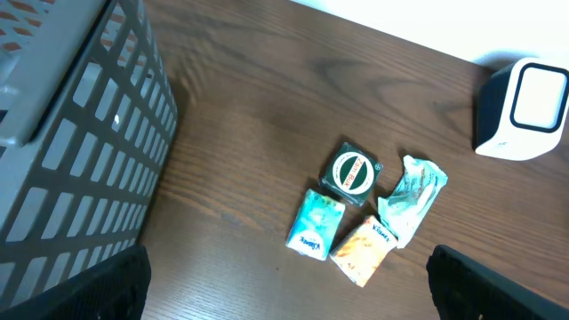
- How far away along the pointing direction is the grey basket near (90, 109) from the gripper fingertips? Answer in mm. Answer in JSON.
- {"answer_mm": 87}
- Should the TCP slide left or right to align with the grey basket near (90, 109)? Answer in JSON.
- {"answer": "left"}
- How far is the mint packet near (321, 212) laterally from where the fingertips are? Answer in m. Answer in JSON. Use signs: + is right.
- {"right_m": 0.043}
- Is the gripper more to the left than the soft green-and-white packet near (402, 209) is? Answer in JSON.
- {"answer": true}
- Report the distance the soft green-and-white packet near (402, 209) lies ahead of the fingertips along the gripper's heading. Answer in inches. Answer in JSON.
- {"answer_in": 9.0}
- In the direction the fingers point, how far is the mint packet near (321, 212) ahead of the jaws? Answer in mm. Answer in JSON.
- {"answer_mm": 222}
